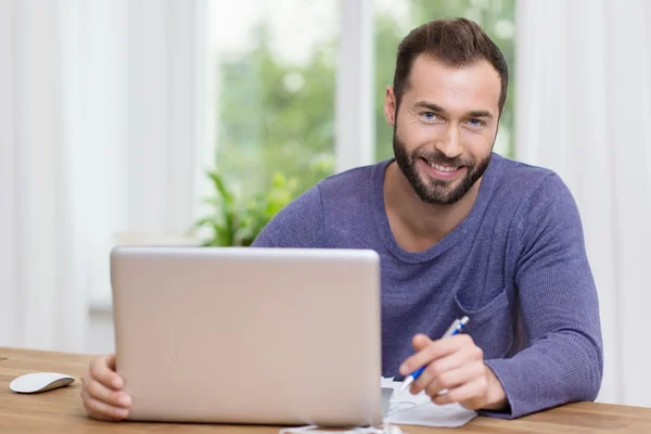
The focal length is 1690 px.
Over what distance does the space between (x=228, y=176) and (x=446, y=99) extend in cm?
413

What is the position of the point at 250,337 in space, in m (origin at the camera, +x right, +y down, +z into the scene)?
(-0.10, 0.16, 2.28)

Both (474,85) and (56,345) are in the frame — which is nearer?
(474,85)

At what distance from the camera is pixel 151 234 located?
6.54m

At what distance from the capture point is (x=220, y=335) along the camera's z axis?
2298 mm

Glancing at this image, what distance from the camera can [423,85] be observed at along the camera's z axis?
337 centimetres

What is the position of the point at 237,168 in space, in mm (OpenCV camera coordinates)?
(-385, -210, 7340)

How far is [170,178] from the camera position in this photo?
722 cm

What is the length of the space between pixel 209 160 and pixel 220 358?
16.6 feet

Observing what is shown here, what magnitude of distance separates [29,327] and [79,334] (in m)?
0.20

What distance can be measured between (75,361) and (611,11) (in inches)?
99.6

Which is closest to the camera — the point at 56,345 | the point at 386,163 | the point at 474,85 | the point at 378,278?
the point at 378,278

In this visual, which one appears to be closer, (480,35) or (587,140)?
(480,35)

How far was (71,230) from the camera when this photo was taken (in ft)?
22.5

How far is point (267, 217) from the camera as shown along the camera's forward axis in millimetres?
6569

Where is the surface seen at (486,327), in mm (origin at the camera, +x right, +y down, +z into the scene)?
(331, 226, 3465)

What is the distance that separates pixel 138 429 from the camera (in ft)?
7.89

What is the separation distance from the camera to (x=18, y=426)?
2.50m

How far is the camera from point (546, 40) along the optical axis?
216 inches

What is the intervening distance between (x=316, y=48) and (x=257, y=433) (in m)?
4.80

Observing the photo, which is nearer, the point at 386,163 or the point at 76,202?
the point at 386,163

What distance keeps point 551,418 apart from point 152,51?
492 centimetres

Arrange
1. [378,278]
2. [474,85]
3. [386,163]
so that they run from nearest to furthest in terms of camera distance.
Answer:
[378,278] < [474,85] < [386,163]
